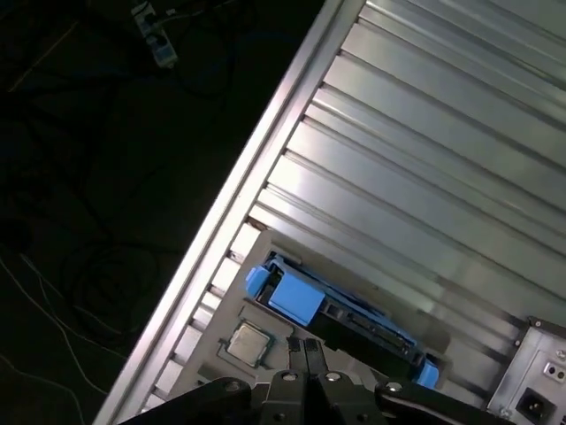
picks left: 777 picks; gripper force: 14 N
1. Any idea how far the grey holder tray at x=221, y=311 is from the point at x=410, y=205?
Close to 0.219 m.
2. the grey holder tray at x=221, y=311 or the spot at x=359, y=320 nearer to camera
I'd say the spot at x=359, y=320.
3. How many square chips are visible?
There is one square chip visible.
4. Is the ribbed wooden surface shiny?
The ribbed surface is shiny, but it looks like metal, not wood.
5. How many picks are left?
777 picks
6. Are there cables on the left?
Yes, several thin cables run across the dark area on the left.
